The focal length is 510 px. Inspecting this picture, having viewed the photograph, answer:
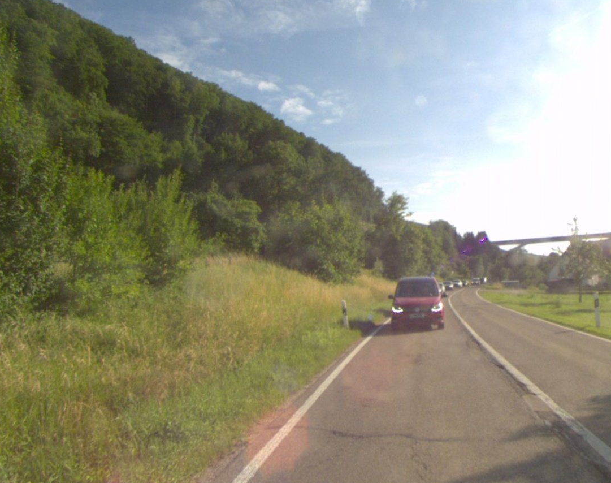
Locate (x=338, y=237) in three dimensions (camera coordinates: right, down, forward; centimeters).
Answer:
(271, -23, 3628)

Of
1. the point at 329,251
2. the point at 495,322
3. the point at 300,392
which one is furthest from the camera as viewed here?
the point at 329,251

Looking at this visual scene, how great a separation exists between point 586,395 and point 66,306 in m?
10.3

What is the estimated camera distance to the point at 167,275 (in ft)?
54.8

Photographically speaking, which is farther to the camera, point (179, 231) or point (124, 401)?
point (179, 231)

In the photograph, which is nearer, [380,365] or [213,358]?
[213,358]

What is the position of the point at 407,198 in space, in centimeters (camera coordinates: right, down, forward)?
(1637, -656, 7827)

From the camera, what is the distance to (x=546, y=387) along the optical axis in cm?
703

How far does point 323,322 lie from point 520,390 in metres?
11.5

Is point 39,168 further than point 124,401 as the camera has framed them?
Yes

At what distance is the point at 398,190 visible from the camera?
77368 millimetres

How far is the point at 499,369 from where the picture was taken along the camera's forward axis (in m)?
8.71

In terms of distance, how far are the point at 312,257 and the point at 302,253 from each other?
0.68 metres

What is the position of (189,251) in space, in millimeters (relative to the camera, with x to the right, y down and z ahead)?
(-3197, 388, 16481)

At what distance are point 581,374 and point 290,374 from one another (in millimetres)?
5061

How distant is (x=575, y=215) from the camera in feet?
126

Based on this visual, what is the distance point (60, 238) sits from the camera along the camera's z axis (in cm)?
1008

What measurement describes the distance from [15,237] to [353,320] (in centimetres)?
1158

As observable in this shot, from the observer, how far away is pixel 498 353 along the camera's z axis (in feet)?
34.8

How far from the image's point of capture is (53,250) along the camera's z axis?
417 inches

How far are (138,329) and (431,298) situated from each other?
9.18 metres

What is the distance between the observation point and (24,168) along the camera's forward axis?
33.7 feet

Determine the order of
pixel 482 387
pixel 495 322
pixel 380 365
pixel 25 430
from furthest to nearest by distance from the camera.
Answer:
1. pixel 495 322
2. pixel 380 365
3. pixel 482 387
4. pixel 25 430
